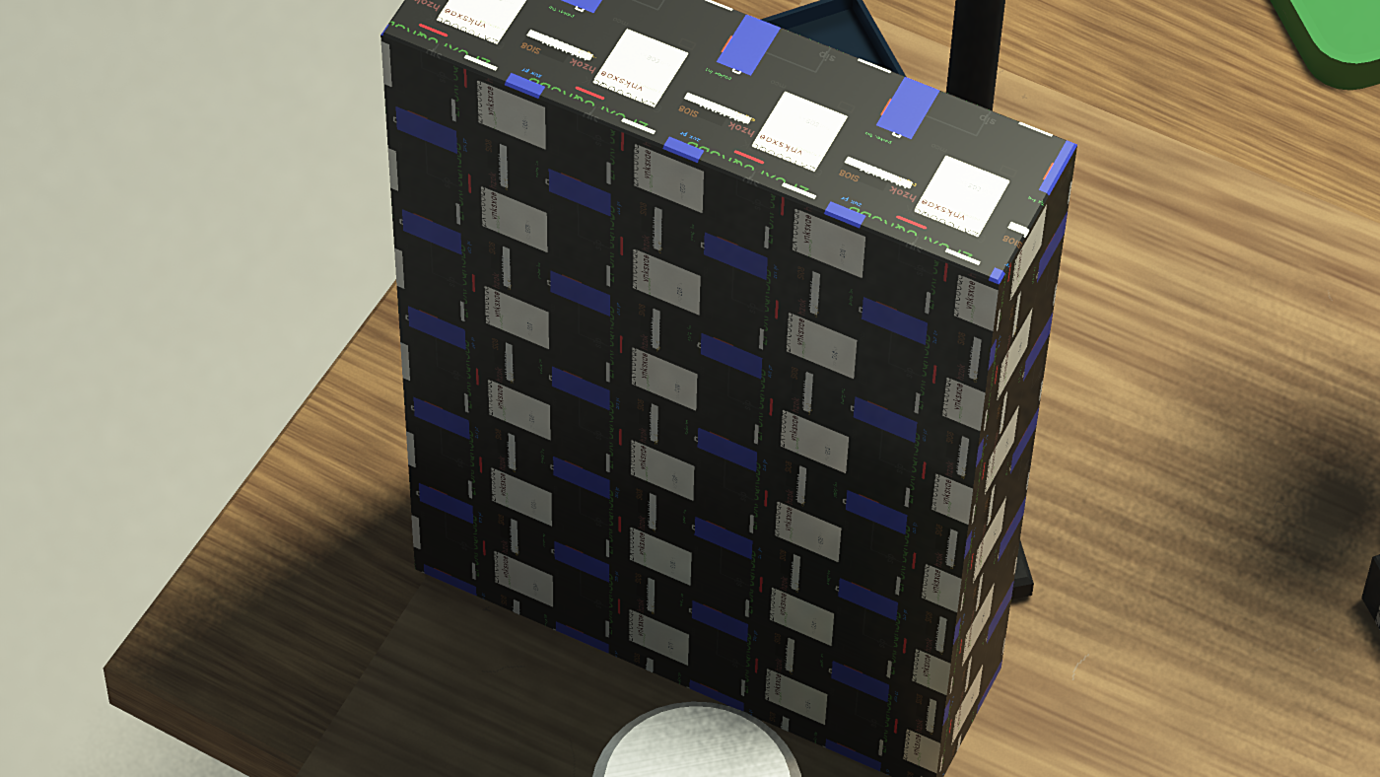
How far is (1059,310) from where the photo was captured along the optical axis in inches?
63.90

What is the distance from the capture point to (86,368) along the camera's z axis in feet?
8.35

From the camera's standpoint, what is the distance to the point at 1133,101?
5.513 feet

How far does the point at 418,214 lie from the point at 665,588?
0.585 feet

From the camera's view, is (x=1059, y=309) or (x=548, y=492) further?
(x=1059, y=309)

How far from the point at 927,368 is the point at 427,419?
224 millimetres

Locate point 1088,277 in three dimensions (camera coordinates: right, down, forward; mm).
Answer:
(146, -41, 1632)

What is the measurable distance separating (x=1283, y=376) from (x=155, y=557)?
1012mm

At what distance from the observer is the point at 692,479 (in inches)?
55.98

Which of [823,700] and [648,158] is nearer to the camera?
[648,158]

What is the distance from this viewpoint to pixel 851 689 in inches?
58.20

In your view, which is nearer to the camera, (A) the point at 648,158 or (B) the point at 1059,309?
(A) the point at 648,158

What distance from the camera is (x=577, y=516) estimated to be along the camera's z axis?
1.47 m

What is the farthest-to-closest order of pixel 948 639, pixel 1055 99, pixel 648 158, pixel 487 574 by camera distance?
1. pixel 1055 99
2. pixel 487 574
3. pixel 948 639
4. pixel 648 158

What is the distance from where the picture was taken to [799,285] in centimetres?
130.9

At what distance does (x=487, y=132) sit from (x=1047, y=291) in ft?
0.57

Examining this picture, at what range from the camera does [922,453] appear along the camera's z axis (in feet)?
4.42

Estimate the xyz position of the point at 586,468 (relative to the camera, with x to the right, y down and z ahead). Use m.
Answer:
(-0.034, 0.026, 1.448)

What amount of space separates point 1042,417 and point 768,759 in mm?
265

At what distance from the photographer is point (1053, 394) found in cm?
160.2

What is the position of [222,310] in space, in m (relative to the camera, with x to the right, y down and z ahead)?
(-0.270, -0.045, 2.571)

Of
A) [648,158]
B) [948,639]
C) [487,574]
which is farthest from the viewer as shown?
[487,574]

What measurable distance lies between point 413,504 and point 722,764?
19.5cm
